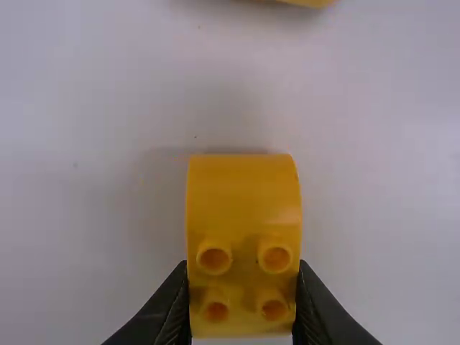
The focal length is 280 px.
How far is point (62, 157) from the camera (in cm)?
9.4
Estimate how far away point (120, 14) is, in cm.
8.5
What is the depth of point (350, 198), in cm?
10.5
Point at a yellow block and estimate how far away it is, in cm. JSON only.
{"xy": [245, 208], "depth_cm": 7.4}
